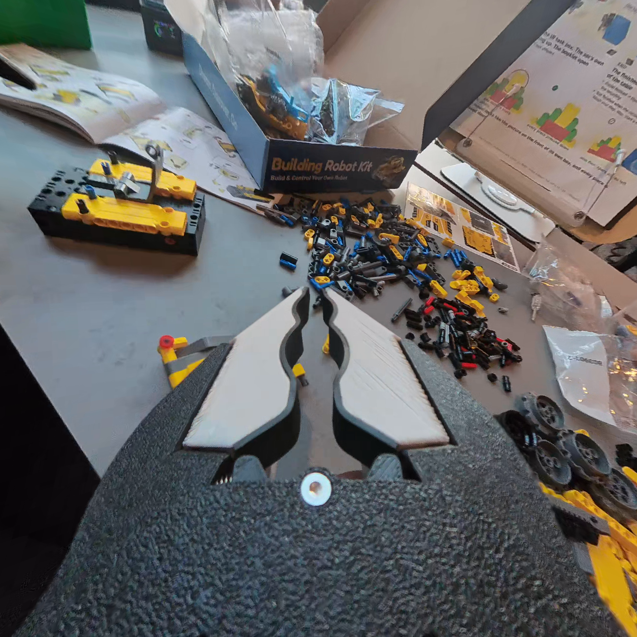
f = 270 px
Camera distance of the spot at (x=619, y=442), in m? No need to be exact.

Roughly 0.26 meters from the viewpoint.

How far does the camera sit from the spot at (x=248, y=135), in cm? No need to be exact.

Somewhere near 30 centimeters.

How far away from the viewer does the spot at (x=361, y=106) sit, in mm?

It's roughly 386 millimeters from the lens.

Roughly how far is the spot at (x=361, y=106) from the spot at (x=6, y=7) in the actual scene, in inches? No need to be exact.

I'd say 17 inches.

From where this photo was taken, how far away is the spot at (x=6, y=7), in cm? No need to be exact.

The spot at (x=6, y=7) sits about 30 centimeters away.

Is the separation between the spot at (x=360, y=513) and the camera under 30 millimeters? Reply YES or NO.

NO.

